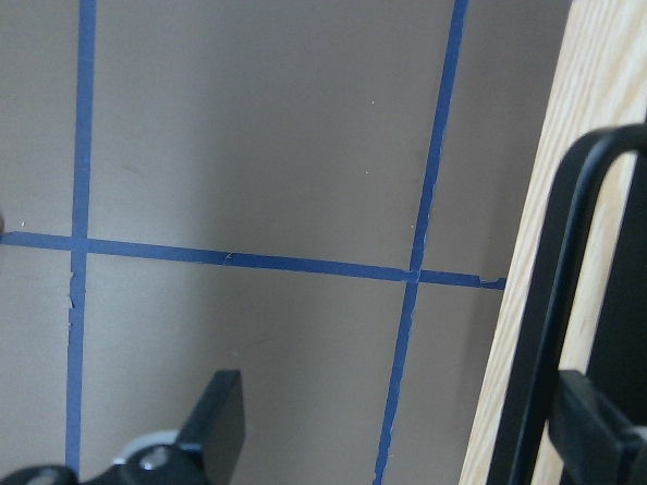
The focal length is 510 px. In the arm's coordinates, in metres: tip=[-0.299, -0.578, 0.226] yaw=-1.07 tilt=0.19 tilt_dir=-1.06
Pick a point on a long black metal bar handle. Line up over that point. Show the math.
Long black metal bar handle: pixel (558, 328)
Going straight down, the gripper lands at: (324, 253)
Gap right in the picture: about 0.037 m
Gap up in the picture: about 0.025 m, ignoring height (the point only appears below the landing spot because of the viewpoint)
Picture right, in the arm's axes = (cos(yaw), sin(yaw)) = (cos(-1.07), sin(-1.07)) = (0.480, -0.877)
Picture up, in the arm's axes = (-sin(yaw), cos(yaw)) = (0.877, 0.480)
Move = gap right * picture right + gap up * picture up = 0.037 * (0.480, -0.877) + 0.025 * (0.877, 0.480) = (0.040, -0.020) m
Target = tip + move = (-0.299, -0.578) + (0.040, -0.020) = (-0.259, -0.598) m
Distance to move = sqrt(0.040^2 + (-0.020)^2) = 0.045 m
Lined up before moving (within 0.02 m)? 0.045 >= 0.02, so no
